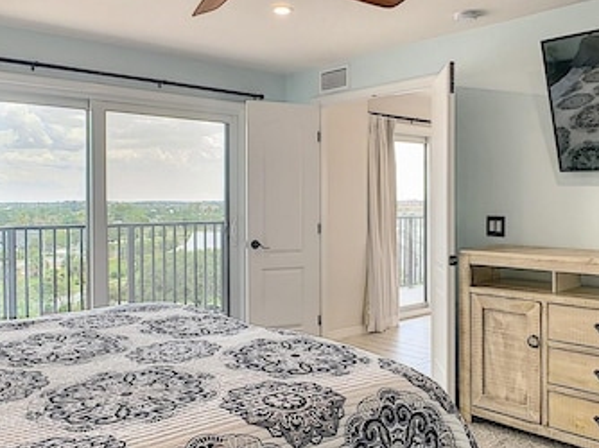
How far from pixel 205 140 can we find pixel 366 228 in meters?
1.86

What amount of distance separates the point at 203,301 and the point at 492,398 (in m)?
3.01

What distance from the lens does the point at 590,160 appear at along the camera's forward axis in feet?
10.7

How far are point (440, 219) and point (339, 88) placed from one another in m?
1.67

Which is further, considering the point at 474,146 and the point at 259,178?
the point at 259,178

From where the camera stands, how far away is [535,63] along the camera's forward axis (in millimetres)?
3525

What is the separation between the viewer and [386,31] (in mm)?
3891

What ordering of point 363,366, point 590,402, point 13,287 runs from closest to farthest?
1. point 363,366
2. point 590,402
3. point 13,287

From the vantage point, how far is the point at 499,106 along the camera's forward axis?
373 centimetres

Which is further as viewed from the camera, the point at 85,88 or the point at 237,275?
the point at 237,275

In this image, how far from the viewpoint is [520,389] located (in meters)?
3.16

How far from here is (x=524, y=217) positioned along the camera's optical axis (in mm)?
3642

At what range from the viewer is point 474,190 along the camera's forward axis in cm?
391

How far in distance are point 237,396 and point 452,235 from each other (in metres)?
2.23

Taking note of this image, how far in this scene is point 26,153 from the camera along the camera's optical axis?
13.6 ft

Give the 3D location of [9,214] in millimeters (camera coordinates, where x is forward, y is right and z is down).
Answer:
(4137, -1987, -68)

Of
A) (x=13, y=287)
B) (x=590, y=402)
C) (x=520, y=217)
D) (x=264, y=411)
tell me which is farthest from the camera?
(x=13, y=287)

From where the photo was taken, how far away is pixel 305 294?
5047 mm

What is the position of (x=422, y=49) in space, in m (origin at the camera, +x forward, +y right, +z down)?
(4.17, 0.88, -1.25)

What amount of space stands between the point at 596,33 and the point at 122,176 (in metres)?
3.35

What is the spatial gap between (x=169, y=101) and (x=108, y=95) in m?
0.47

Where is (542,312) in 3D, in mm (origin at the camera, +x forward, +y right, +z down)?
(3057, 1290, 469)

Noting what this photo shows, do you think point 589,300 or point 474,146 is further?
point 474,146
